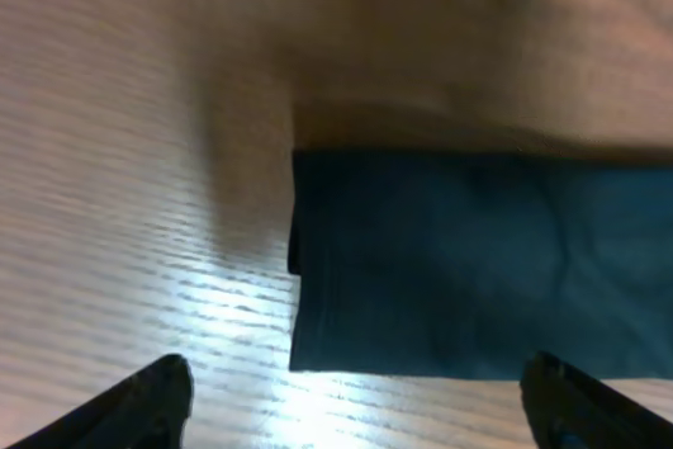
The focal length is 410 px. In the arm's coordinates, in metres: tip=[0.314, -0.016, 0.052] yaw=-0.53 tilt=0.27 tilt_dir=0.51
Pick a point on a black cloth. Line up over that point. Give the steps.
Black cloth: at (477, 260)
Going straight down, the gripper lands at: (334, 291)
Error right in the image: about 0.053 m
Error up in the image: about 0.009 m
Image right, in the arm's axes = (cos(yaw), sin(yaw)) = (cos(-0.53), sin(-0.53)) = (0.863, -0.506)
Image up, in the arm's axes = (-sin(yaw), cos(yaw)) = (0.506, 0.863)
Move = error right * image right + error up * image up = 0.053 * (0.863, -0.506) + 0.009 * (0.506, 0.863) = (0.050, -0.019) m
Goal = tip + move = (0.314, -0.016) + (0.050, -0.019) = (0.364, -0.035) m
Distance to move = sqrt(0.050^2 + (-0.019)^2) = 0.053 m
Lined up already (within 0.02 m)? 0.053 >= 0.02, so no
